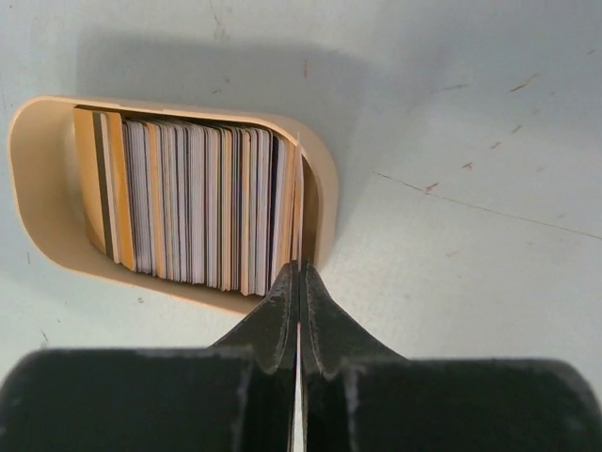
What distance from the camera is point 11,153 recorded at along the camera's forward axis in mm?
231

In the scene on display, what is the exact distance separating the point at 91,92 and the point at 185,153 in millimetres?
106

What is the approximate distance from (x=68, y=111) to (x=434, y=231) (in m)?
0.221

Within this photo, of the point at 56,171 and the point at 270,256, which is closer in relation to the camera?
the point at 270,256

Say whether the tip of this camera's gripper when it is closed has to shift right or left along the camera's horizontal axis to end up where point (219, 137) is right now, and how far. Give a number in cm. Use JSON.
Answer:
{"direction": "left", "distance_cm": 3.8}

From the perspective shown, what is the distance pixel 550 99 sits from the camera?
0.178 m

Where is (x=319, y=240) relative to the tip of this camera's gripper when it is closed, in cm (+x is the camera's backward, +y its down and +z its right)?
(-5.1, -1.0, 1.0)

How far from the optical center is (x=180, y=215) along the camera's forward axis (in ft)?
0.686

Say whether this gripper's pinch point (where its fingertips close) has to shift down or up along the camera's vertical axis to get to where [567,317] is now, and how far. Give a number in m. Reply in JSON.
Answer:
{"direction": "down", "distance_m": 0.030}

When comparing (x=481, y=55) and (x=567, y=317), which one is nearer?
(x=481, y=55)

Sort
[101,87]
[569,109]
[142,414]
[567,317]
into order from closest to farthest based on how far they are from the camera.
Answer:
[142,414], [569,109], [567,317], [101,87]

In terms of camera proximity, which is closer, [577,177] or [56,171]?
[577,177]

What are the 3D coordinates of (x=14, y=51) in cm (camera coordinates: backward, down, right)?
(-26.3, -11.4, -18.7)

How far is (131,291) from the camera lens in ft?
0.959

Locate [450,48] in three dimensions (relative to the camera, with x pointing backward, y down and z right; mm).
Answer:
(-185, -82, 69)

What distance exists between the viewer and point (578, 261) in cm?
19.4

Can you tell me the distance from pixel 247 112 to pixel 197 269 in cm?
9.0

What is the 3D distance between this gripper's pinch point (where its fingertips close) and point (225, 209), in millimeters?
68

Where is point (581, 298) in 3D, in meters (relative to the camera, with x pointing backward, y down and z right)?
(-0.198, 0.036, 0.139)

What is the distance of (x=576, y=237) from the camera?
0.628 ft

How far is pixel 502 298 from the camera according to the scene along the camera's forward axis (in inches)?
8.28

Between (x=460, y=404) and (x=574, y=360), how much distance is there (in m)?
0.227

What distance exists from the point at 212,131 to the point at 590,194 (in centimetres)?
17.7

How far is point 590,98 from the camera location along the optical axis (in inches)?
6.83

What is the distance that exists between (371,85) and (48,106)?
175 millimetres

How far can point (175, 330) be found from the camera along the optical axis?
0.289m

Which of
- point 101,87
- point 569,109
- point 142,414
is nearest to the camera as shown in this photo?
point 142,414
